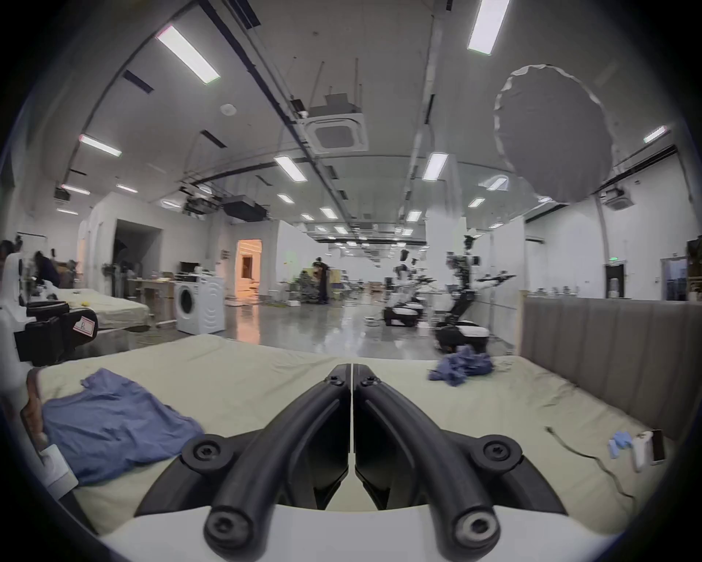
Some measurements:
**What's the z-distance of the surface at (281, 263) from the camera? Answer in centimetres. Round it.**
761 centimetres

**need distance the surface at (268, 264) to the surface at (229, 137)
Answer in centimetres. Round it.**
484 centimetres

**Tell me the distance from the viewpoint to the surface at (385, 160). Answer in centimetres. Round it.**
657 centimetres

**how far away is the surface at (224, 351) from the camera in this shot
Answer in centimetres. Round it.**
92 centimetres

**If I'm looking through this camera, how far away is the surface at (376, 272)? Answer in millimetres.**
8404 millimetres

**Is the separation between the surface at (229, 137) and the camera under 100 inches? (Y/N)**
N

